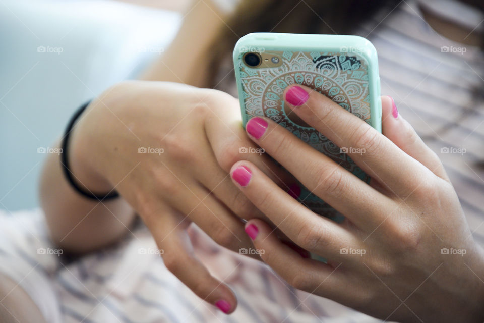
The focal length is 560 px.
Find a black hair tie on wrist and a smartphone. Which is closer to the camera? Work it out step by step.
Black hair tie on wrist: pixel (66, 162), depth ≈ 34.8 cm
Smartphone: pixel (315, 72), depth ≈ 23.5 cm
Comparison: 23.5 < 34.8
Closer to the camera: smartphone
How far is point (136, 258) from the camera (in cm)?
35.9
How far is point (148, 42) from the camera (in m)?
0.475
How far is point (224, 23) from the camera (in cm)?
38.6
